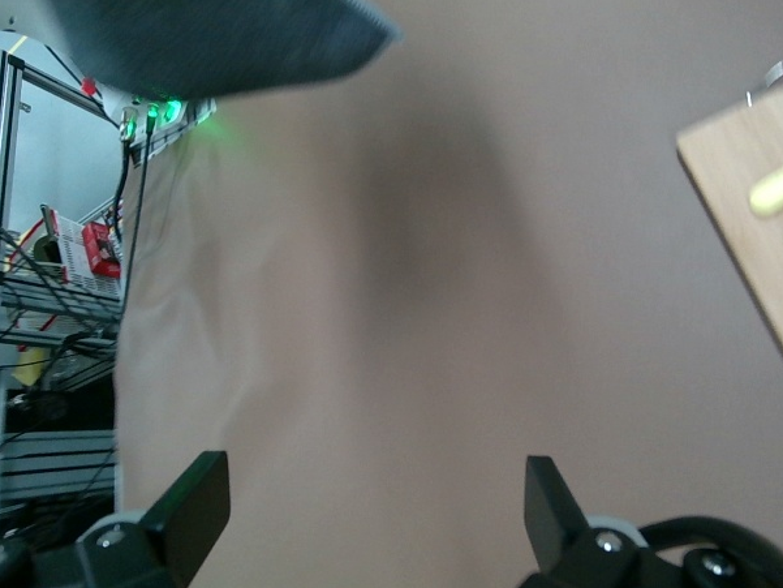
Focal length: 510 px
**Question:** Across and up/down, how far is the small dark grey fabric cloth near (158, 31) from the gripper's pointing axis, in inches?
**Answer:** Left 4.9 in and up 7.1 in.

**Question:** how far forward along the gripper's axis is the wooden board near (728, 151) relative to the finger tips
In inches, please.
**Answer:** Around 11.1 in.

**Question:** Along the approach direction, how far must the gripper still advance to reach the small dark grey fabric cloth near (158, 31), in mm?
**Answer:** Around 126 mm.

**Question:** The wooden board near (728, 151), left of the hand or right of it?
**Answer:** Right.

